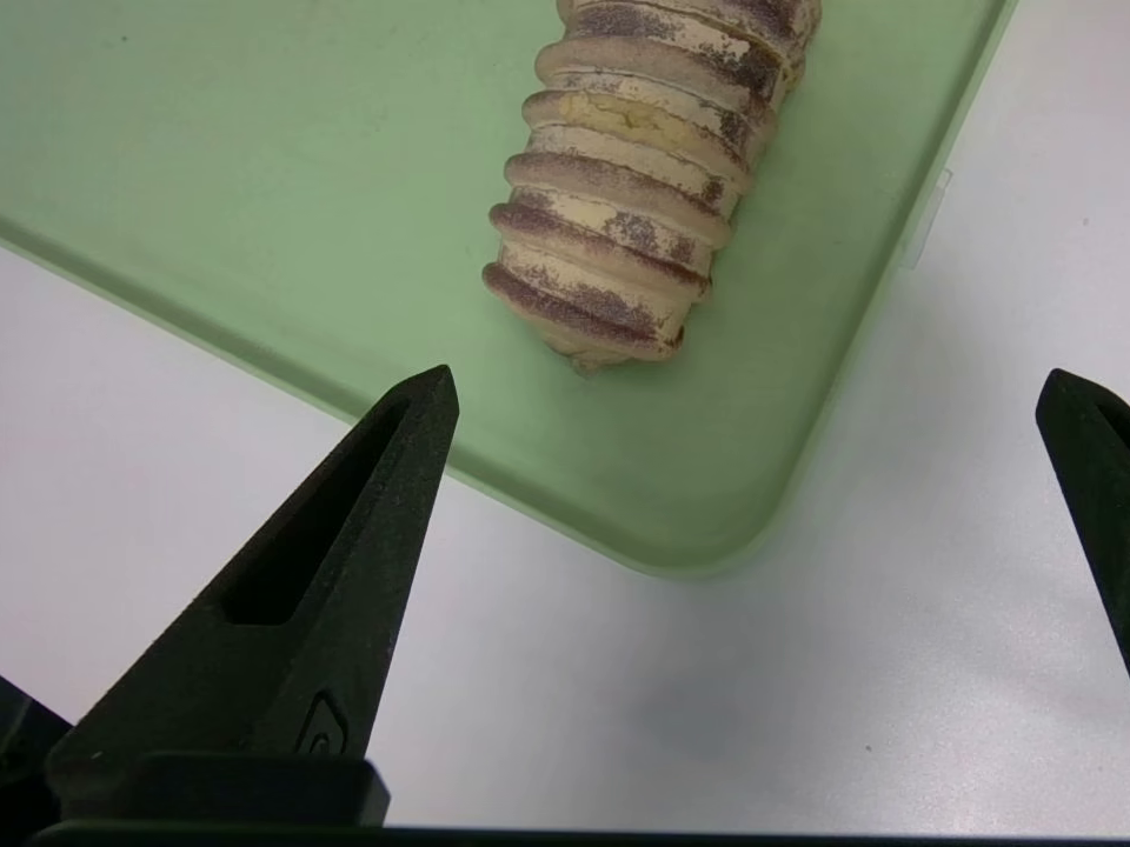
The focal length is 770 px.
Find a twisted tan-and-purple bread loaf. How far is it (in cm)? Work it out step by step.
Pixel: (669, 74)
Edge pixels: (526, 120), (739, 198)
Apparent size = √((739 − 526)² + (198 − 120)²) = 227 px
True size ≈ 6.1 cm
Distance from the camera = focal length × true size / apparent size = 770 × 6.1 / 227 = 20.7 cm
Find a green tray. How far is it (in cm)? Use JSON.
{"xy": [230, 154], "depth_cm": 26.5}
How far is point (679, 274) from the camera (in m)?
0.198
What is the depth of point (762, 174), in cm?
22.6
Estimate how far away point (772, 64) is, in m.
0.200
